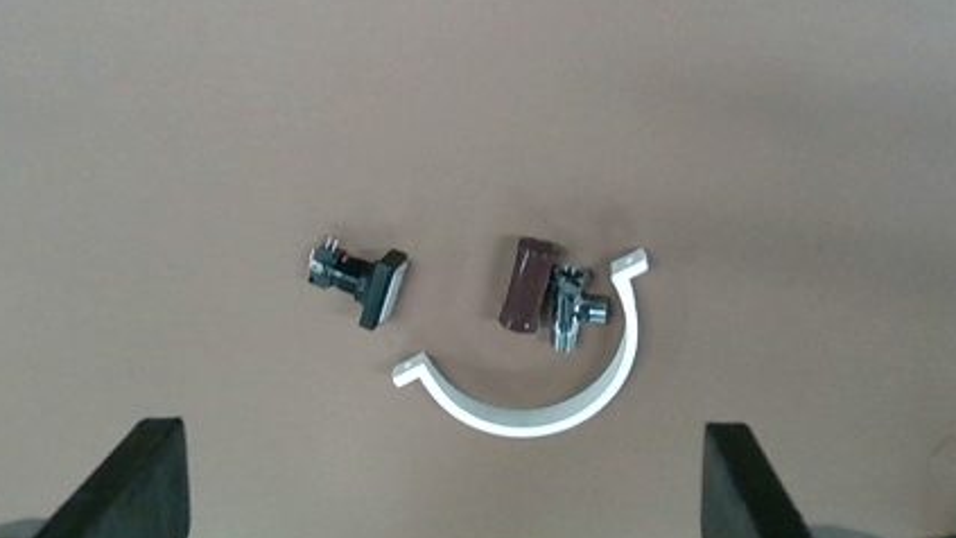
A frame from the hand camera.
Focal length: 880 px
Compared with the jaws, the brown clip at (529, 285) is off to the right.
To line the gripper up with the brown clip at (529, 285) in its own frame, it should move 0.03 meters to the right and 0.08 meters down.
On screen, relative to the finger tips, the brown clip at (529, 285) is higher.
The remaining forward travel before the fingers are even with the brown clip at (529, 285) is 0.43 meters.
